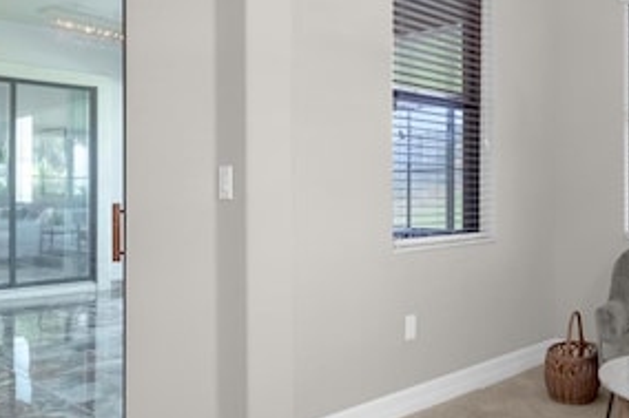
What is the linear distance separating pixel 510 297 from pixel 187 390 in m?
2.25

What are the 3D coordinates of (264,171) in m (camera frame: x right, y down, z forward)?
(-0.18, -0.15, 2.60)

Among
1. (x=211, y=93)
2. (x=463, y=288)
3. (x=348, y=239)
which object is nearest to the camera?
(x=211, y=93)

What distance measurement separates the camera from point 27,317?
10.6ft

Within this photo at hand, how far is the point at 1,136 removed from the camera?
3.00m

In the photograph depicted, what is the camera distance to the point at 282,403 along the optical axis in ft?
8.82

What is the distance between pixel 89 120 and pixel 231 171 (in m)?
0.78

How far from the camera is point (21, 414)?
3206mm

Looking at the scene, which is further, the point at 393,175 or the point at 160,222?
the point at 393,175

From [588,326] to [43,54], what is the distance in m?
3.59

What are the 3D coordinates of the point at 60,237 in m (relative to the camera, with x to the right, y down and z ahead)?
(-1.08, 0.12, 3.06)

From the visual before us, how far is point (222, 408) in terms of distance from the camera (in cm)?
271

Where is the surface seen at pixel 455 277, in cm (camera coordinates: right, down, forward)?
(83, 40, 378)

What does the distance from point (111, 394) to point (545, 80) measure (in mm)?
3250

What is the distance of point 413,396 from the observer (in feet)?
11.5

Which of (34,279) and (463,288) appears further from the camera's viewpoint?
(463,288)

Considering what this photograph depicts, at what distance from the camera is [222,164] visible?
8.75ft

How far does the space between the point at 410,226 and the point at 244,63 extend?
149cm

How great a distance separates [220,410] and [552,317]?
265 cm

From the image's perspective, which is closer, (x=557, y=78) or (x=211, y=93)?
(x=211, y=93)

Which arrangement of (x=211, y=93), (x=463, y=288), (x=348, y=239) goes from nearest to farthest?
(x=211, y=93) < (x=348, y=239) < (x=463, y=288)

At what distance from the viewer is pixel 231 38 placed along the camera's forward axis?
8.58 feet

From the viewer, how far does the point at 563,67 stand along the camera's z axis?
437 centimetres
